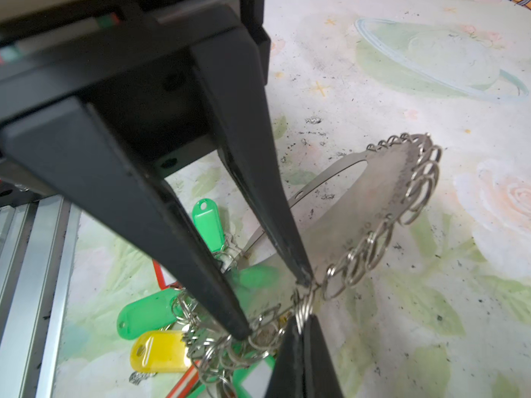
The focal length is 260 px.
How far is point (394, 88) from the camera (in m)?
0.331
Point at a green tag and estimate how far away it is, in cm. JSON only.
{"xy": [147, 315], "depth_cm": 16.5}
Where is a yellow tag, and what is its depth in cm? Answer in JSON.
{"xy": [159, 348], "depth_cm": 15.7}
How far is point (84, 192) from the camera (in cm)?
6.4
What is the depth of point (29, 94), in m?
0.061
